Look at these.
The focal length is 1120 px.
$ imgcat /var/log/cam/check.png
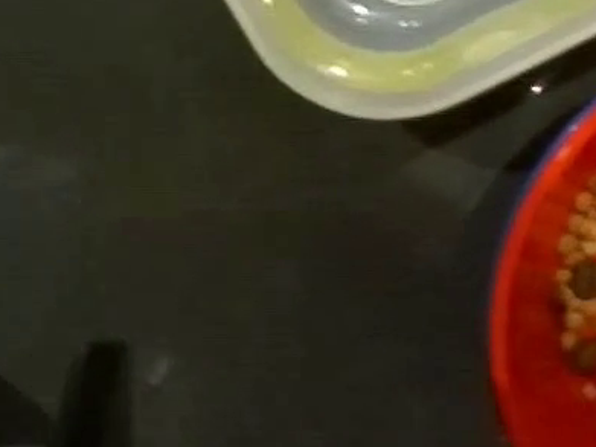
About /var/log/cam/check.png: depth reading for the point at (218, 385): 13 in
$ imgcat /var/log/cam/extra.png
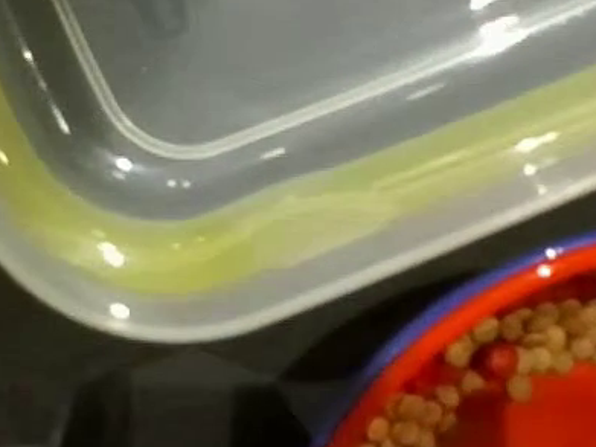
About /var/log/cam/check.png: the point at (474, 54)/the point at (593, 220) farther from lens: The point at (593, 220)
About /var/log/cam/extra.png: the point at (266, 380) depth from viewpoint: 9 in
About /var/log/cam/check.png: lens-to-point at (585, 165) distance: 11 in
